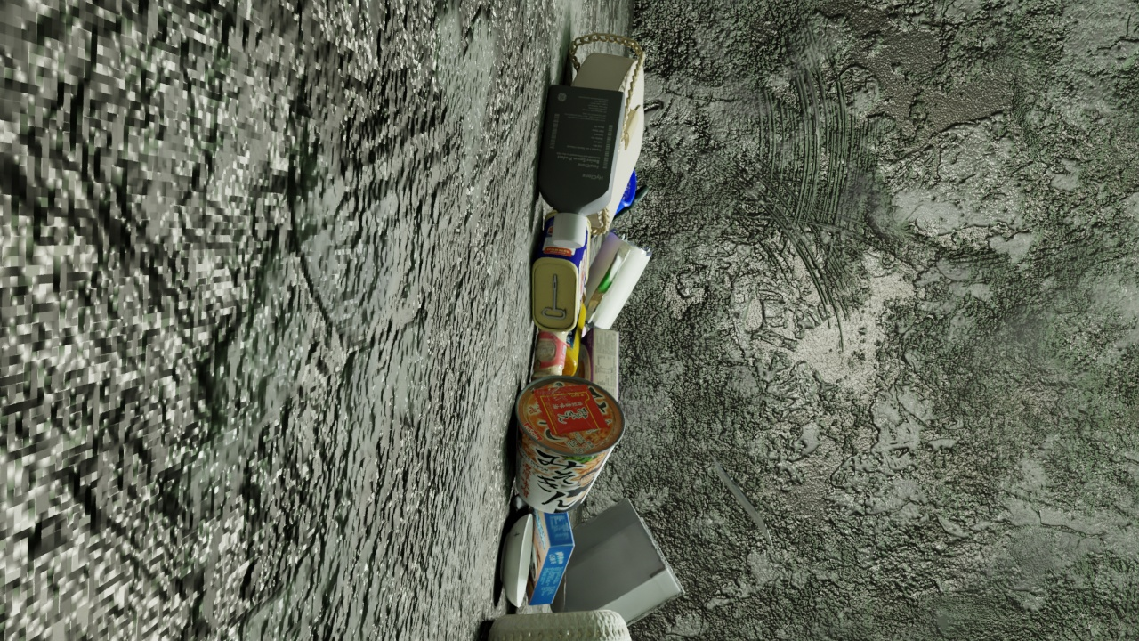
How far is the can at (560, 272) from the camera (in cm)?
96.4
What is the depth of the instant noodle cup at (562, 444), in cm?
93.5
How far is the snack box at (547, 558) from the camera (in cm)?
100.8
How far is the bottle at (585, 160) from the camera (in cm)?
90.0
